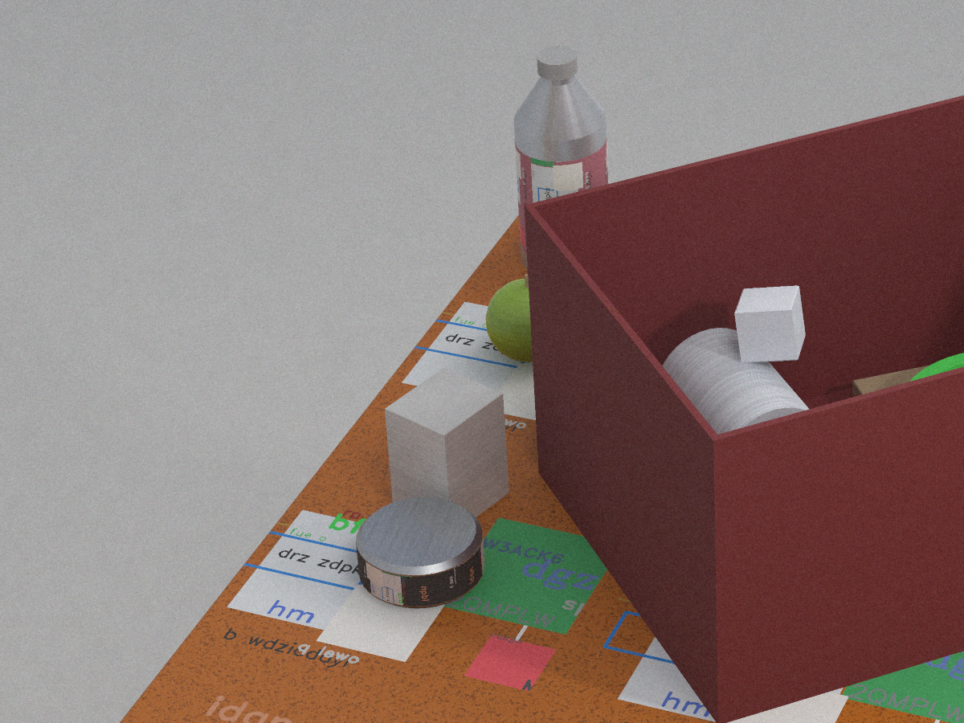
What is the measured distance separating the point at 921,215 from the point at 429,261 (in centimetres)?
183.1

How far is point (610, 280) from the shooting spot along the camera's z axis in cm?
220.6

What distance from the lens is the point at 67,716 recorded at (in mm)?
3370

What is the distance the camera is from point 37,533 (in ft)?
11.94

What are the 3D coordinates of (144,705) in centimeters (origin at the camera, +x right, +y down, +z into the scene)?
(-21.8, 22.2, 208.7)

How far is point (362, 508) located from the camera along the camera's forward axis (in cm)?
225.2

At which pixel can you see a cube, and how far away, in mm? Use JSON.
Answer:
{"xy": [769, 324], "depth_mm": 2171}

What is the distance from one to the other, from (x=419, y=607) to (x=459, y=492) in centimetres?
9.7

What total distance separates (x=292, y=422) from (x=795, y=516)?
1864 millimetres

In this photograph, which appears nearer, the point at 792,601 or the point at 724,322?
the point at 792,601

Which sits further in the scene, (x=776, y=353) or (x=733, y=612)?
(x=776, y=353)

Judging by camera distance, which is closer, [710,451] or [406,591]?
[710,451]

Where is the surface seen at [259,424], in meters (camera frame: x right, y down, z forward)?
(-0.260, 0.074, 3.792)

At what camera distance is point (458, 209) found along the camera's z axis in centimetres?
417.1

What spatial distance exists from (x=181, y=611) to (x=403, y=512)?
1.36 metres

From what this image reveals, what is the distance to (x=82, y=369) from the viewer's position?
3.91 meters

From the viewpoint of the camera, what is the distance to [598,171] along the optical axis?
8.019 ft

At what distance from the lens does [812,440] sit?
194.7 centimetres

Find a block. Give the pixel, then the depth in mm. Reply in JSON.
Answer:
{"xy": [448, 443], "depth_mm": 2179}
